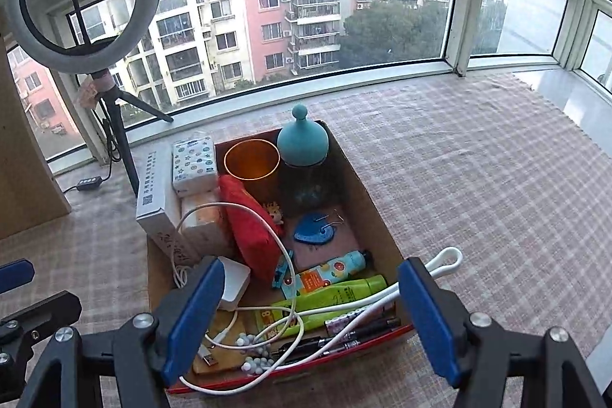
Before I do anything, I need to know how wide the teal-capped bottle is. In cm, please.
6.3
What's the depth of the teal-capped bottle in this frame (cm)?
35.3
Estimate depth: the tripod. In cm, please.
39.2
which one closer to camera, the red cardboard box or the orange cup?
red cardboard box
